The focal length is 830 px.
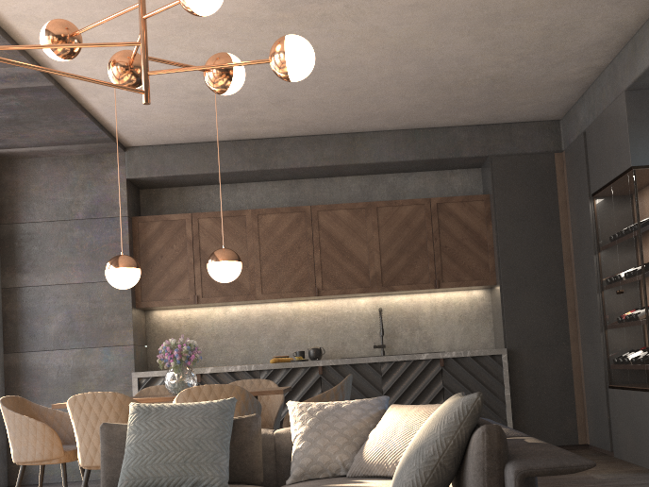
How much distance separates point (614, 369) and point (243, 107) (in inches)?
146

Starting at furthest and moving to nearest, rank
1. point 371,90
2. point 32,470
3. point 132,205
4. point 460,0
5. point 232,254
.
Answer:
point 132,205, point 32,470, point 371,90, point 232,254, point 460,0

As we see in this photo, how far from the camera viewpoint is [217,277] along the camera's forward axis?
568cm

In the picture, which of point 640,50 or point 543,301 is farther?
point 543,301

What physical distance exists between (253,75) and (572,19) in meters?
2.28

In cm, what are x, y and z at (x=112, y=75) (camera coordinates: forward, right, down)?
(406, -100, -79)

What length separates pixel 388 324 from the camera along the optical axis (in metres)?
8.09

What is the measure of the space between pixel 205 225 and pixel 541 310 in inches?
128

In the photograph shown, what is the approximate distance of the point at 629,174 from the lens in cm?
609

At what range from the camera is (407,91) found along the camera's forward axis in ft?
22.2

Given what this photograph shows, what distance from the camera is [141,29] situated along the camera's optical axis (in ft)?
12.0

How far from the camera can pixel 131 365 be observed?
7.62m

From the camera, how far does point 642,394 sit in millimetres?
5957

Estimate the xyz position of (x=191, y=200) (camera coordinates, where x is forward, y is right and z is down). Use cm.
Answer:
(833, -131, -42)

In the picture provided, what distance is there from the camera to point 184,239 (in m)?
7.92

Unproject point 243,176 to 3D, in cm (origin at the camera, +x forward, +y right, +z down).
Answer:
(805, -77, -64)

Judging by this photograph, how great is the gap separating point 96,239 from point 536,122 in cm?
424

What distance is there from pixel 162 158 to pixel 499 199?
3.16 m

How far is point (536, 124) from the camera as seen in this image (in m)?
7.84

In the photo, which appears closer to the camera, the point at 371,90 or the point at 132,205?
the point at 371,90

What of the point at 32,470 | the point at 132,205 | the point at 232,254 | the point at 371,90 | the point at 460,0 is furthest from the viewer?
the point at 132,205

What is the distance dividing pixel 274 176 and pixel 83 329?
2.29m
